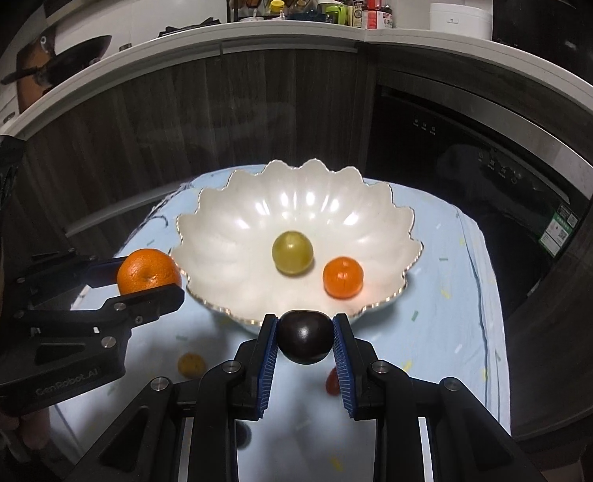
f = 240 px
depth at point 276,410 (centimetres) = 17.7
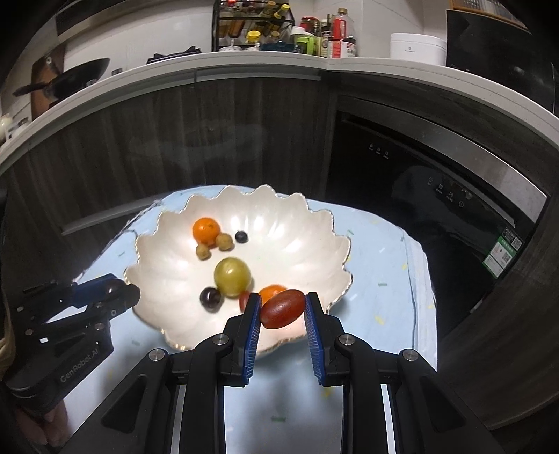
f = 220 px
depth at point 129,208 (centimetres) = 54.1
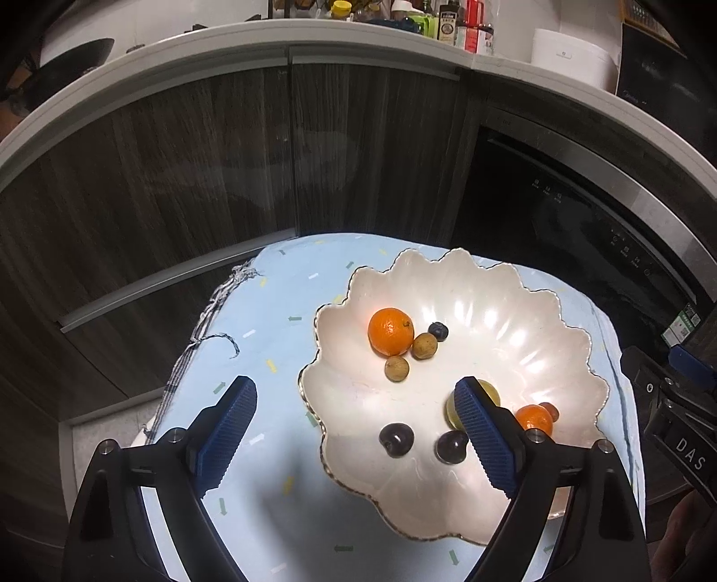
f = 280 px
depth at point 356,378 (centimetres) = 24.0
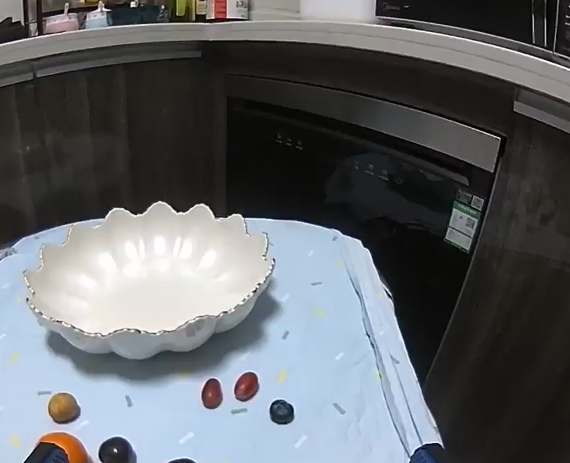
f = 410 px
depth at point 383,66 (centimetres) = 57.8
